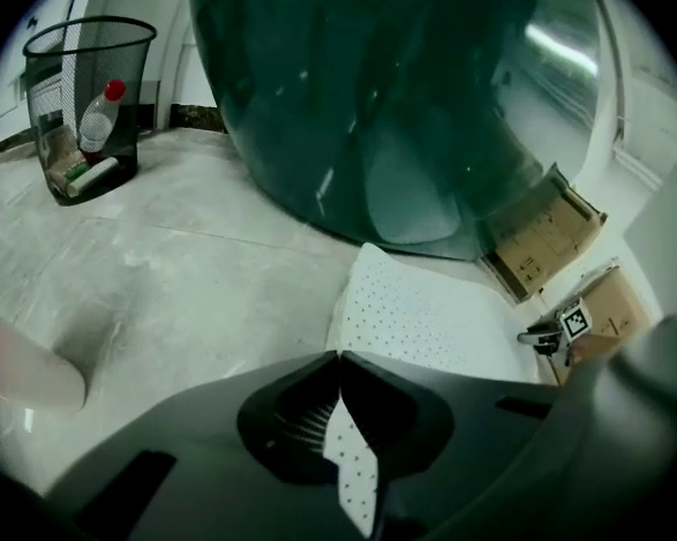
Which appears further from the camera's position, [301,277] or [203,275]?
[301,277]

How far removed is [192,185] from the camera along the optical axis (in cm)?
23.4

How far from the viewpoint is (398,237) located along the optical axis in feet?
0.953

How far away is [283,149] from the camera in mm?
185

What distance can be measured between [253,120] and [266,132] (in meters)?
0.027

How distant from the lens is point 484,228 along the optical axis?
0.341 meters

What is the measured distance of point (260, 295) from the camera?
0.164 metres

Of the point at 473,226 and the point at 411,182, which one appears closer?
the point at 411,182

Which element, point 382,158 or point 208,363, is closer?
point 208,363

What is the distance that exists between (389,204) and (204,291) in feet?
0.784

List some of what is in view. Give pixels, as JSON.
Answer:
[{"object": "dark tub", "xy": [407, 95]}]

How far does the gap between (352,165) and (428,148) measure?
8.8 centimetres

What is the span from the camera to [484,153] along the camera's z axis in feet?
0.522

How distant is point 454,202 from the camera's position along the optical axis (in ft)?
0.775

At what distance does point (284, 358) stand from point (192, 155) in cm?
52.5

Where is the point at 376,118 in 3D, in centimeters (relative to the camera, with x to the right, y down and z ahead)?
(3.7, -14.5, 13.1)

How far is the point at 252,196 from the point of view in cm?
27.9

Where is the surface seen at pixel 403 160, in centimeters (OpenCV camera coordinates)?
(7.2, -12.2, 16.7)
